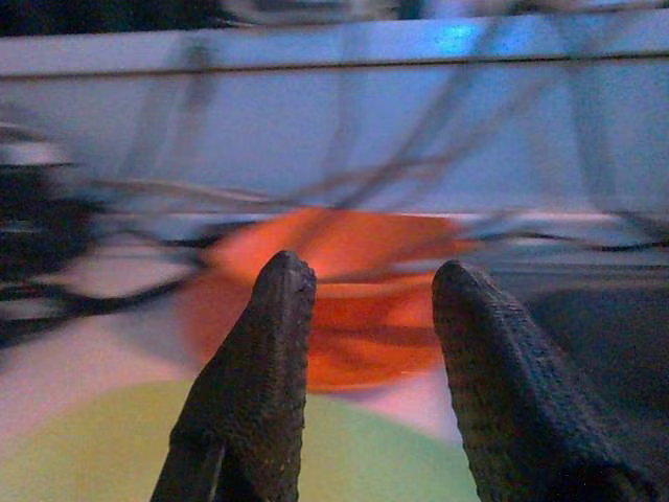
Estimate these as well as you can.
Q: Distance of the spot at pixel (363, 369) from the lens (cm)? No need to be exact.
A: 27 centimeters
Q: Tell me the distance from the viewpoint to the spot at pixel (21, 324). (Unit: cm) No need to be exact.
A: 32 centimeters
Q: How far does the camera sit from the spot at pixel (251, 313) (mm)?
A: 75 millimeters
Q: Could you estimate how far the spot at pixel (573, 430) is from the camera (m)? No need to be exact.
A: 0.05 meters
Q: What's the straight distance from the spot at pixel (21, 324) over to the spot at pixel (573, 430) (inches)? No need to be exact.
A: 15 inches
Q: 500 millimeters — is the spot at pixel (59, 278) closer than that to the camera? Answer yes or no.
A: Yes
